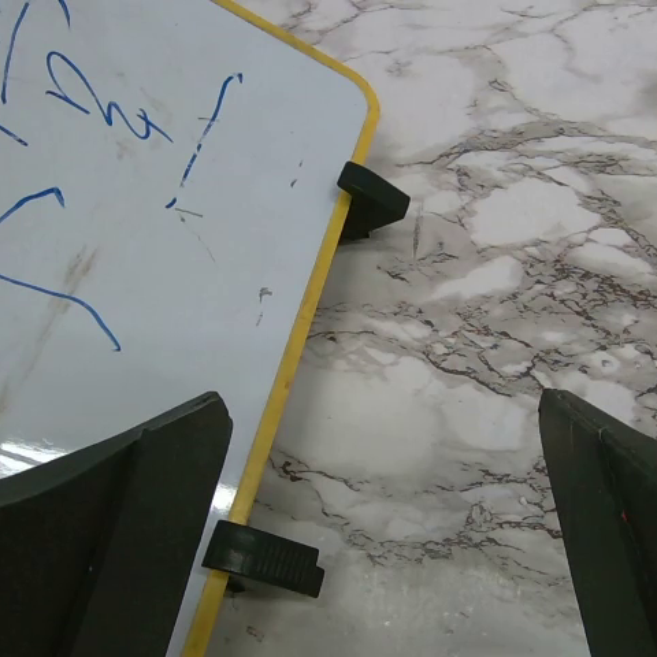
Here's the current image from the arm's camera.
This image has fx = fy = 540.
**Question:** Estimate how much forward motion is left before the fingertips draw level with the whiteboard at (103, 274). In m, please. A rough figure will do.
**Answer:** 0.05

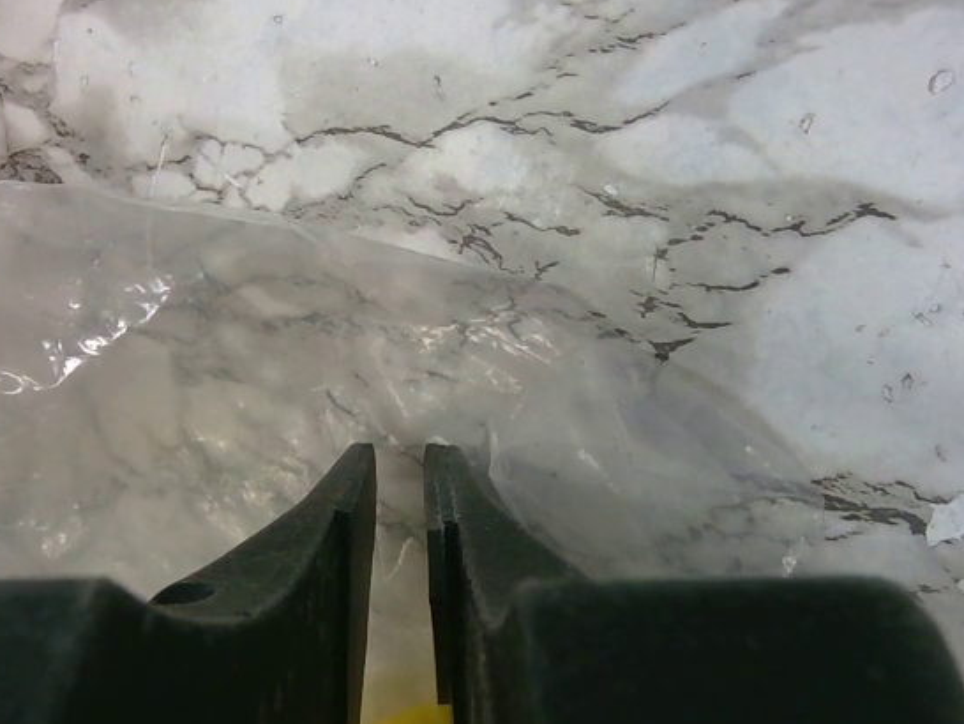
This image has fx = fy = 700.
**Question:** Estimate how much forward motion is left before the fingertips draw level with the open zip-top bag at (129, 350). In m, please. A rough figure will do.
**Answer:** 0.05

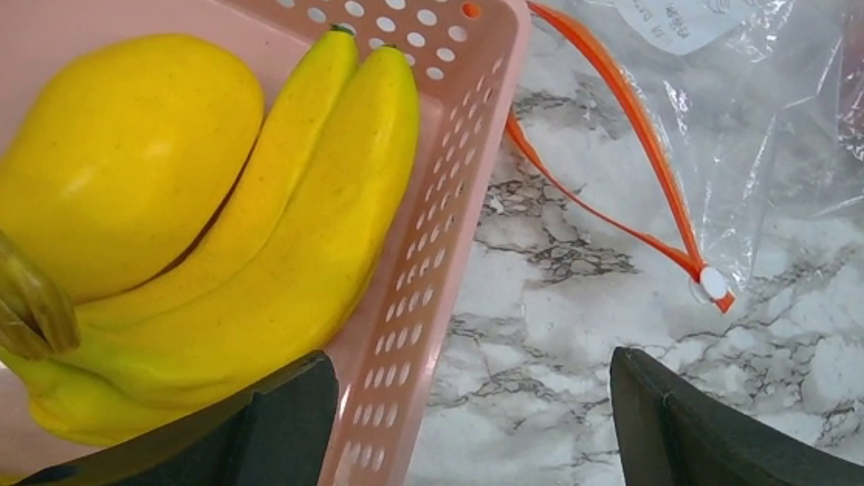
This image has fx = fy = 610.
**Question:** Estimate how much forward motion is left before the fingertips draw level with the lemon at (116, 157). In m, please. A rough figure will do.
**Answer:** 0.08

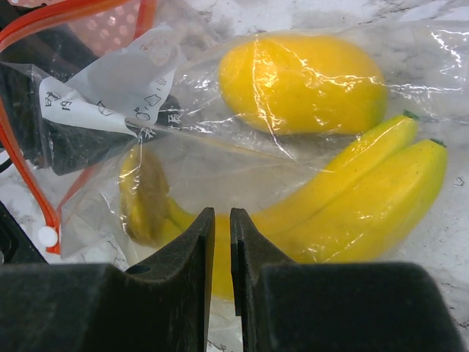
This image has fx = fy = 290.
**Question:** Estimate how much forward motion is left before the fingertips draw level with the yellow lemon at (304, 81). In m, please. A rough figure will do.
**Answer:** 0.07

